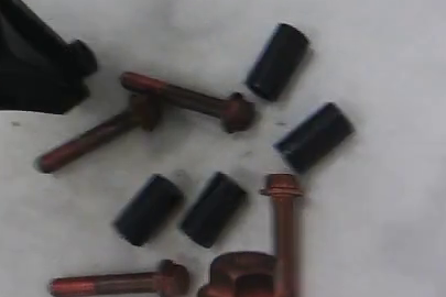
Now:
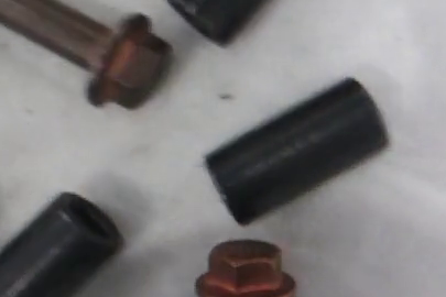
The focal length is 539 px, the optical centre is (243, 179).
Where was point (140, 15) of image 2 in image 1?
[237, 93]
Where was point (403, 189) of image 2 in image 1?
[368, 150]
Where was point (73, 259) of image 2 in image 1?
[221, 197]
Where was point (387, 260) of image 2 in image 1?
[366, 183]
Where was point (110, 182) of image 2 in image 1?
[235, 168]
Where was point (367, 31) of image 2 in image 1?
[339, 85]
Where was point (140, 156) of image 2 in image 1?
[247, 155]
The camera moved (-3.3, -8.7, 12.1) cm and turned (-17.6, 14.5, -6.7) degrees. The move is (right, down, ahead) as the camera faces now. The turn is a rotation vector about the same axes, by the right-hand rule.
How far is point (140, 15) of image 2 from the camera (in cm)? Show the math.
Match in image 1: (237, 93)
Lens distortion: small
Without the rotation = (237, 93) rotated by (17.6, -14.5, 6.7) degrees = (111, -108)
Parallax in y = -108 - 15 = -123 px
Pixels from centre = -108 - 179 = -287 px
Depth = (focal length × move down - pixels from centre × move ahead) / parallax = (539 × (-8.7) - (-287) × 12.1) / (-123) = (-4689.3 - (-3472.7)) / (-123) = -1216.6 / (-123) = 9.9 cm
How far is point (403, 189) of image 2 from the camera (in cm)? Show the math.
Match in image 1: (368, 150)
Lens distortion: small
Without the rotation = (368, 150) rotated by (17.6, -14.5, 6.7) degrees = (245, -14)
Parallax in y = -14 - 189 = -203 px
Pixels from centre = -14 - 179 = -193 px
Depth = (focal length × move down - pixels from centre × move ahead) / parallax = (539 × (-8.7) - (-193) × 12.1) / (-203) = (-4689.3 - (-2335.3)) / (-203) = -2354 / (-203) = 11.6 cm
